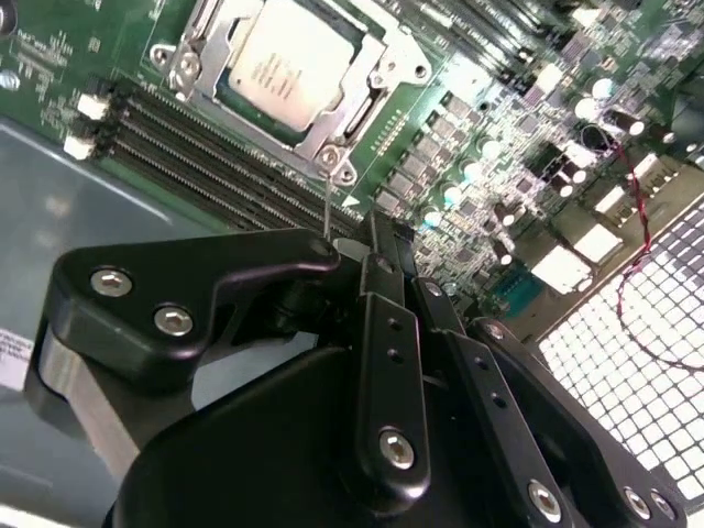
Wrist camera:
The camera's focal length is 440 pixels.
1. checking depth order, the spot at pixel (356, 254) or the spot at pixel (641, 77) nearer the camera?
the spot at pixel (356, 254)
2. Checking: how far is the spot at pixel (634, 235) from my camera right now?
approx. 7.5 in
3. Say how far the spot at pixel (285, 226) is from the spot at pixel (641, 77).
approx. 6.8 in
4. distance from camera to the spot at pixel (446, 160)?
approx. 7.9 in
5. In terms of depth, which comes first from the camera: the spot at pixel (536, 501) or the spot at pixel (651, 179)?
the spot at pixel (536, 501)
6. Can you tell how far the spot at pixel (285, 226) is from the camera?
approx. 8.6 in
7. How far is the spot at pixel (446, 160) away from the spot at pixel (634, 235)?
approx. 3.5 in
